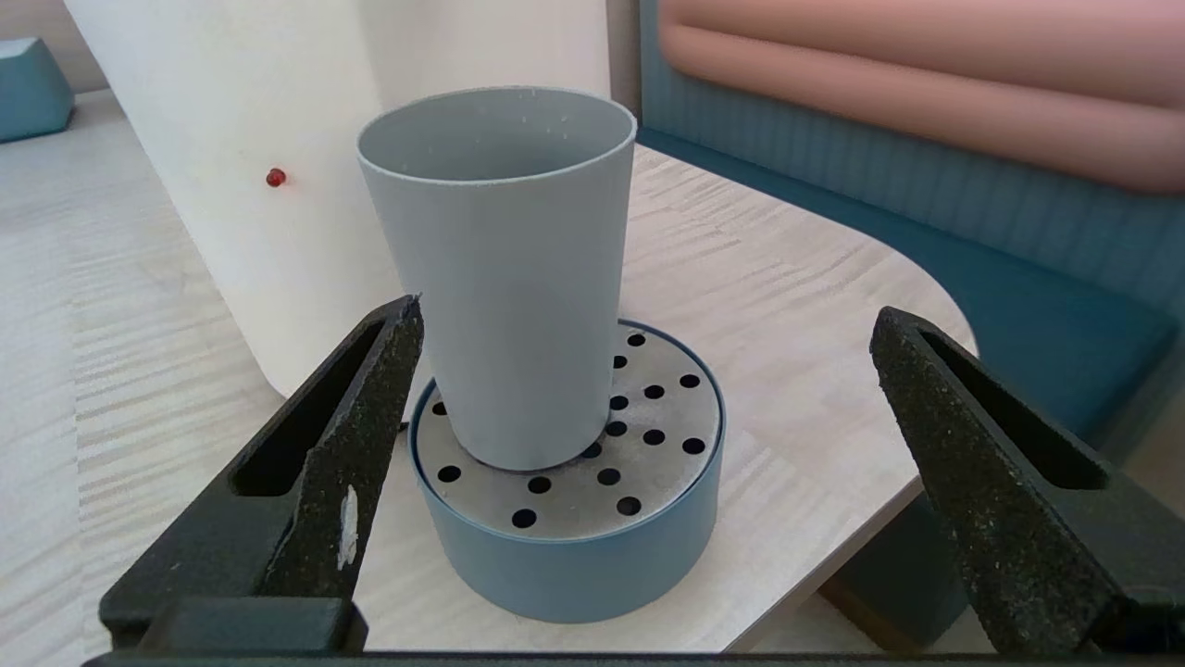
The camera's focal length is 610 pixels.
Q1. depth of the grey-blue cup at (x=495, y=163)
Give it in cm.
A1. 20.2 cm

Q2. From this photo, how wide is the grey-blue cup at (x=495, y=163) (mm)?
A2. 65 mm

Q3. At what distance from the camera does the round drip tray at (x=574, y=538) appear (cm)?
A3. 19.1 cm

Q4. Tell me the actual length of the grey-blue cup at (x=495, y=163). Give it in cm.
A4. 12.2 cm

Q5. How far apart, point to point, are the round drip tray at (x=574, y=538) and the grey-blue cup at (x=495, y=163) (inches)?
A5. 4.9 in

